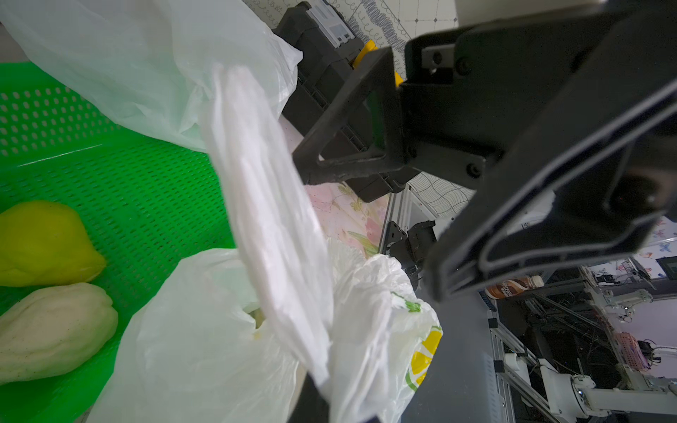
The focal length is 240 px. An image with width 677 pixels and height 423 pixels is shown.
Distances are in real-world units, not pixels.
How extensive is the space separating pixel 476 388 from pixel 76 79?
0.921 metres

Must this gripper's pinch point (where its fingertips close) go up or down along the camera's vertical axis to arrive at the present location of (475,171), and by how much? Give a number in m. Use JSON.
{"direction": "up", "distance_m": 0.066}

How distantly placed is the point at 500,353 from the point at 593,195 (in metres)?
0.934

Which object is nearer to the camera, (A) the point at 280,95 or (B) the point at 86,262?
(B) the point at 86,262

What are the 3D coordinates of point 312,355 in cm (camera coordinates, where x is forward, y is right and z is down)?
(7.3, -0.6, 4.3)

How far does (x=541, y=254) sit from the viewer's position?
0.234ft

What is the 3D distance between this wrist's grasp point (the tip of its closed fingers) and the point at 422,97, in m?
0.121

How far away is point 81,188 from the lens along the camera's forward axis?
0.280 meters

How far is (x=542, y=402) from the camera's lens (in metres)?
0.769

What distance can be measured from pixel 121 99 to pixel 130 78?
0.98 inches

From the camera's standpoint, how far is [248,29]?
0.323 meters

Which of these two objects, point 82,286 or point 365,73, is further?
point 82,286

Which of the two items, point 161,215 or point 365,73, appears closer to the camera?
point 365,73

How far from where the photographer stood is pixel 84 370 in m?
0.196

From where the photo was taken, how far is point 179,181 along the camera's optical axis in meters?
0.354

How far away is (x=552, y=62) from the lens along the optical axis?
0.078 m

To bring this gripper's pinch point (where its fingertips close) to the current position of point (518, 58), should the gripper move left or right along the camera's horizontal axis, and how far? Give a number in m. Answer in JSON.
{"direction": "right", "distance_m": 0.066}

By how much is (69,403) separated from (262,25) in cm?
43.1

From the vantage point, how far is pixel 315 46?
17.60 inches

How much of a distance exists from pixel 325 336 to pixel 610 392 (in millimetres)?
1217

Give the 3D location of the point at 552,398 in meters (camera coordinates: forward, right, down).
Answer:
(0.779, 0.720, 0.595)

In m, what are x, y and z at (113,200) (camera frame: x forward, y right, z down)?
(0.296, -0.274, -0.006)

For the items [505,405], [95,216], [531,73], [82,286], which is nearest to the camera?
[531,73]

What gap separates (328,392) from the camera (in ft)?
0.210

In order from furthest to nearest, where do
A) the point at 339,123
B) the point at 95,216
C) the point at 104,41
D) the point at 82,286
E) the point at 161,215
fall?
the point at 161,215
the point at 95,216
the point at 104,41
the point at 82,286
the point at 339,123

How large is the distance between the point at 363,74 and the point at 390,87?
19 mm

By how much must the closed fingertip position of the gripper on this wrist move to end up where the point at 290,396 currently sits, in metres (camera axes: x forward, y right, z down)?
(0.041, -0.025, 0.053)
